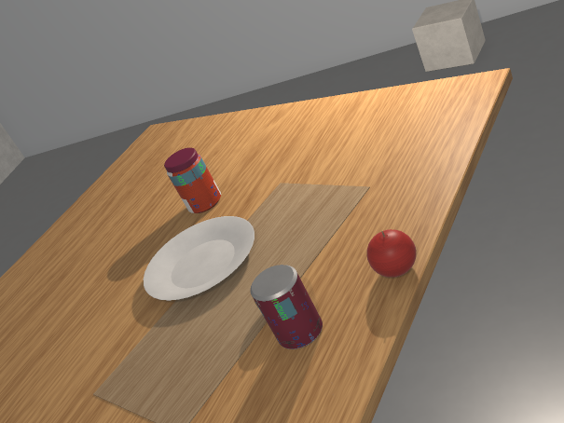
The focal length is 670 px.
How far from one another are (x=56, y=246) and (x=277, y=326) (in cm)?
84.5

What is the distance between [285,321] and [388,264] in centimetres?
17.6

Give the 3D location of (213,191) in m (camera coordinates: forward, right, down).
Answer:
(1.446, -0.149, -0.043)

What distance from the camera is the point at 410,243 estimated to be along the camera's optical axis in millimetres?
1017

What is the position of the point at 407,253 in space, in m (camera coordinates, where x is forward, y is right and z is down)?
(1.008, 0.186, 0.063)

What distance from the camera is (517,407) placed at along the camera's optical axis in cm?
188.6

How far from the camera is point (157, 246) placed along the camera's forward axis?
4.658ft

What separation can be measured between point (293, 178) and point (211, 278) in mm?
308

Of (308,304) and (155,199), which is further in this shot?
(155,199)

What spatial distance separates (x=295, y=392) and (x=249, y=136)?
0.87m

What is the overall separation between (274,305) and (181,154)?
1.909 feet

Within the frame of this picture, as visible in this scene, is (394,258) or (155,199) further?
(155,199)

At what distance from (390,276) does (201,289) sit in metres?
0.35

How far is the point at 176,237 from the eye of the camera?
1367mm

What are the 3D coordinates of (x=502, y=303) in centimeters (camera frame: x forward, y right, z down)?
(220.9, 70.8, 29.6)

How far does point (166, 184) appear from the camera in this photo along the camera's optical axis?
165.0cm

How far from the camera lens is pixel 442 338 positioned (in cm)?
218.7

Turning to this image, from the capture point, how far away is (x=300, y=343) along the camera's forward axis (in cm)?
99.2

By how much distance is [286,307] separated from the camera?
0.96 metres

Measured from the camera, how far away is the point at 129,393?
107.0cm
